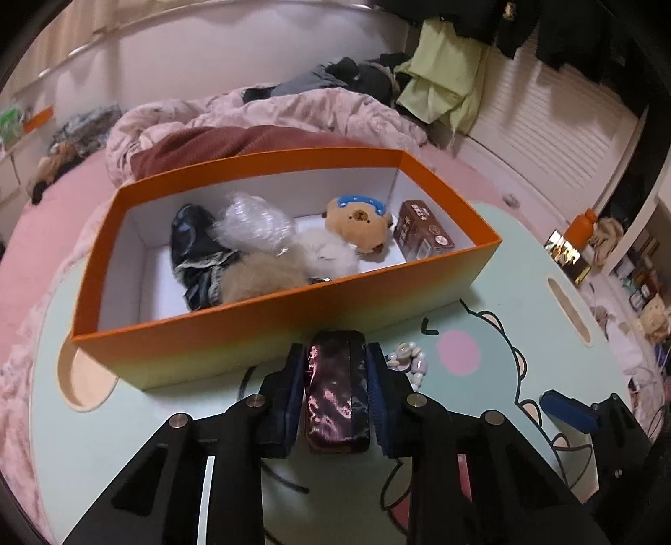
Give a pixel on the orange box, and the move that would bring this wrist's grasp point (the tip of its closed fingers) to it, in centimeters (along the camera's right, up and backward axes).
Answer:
[273, 331], offset (-2.7, 1.4, 2.1)

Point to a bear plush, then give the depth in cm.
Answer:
(361, 220), 18.9 cm

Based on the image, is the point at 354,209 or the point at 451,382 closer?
the point at 451,382

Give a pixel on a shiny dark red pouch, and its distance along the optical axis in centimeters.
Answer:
[336, 394], 9.7 centimeters

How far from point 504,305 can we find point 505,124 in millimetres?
848

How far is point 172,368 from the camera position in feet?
0.341

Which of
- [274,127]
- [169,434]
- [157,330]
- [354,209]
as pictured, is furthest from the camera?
[274,127]

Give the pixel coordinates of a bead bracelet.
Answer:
(409, 362)

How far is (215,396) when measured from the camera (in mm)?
122

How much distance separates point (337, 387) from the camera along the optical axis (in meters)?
0.100

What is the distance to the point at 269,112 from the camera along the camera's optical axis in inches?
16.71

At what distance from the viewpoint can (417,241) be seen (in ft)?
0.581

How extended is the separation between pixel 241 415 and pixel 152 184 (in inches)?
6.51

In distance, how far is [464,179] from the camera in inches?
29.57

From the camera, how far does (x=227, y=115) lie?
0.411 metres

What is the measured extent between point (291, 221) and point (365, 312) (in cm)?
6.3

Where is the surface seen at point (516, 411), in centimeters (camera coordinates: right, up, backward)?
(12.8, -9.0, -13.2)

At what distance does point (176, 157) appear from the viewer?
0.190 meters

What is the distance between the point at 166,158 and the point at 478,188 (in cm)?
88.0

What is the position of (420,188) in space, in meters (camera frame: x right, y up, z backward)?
(0.071, 0.078, -0.195)
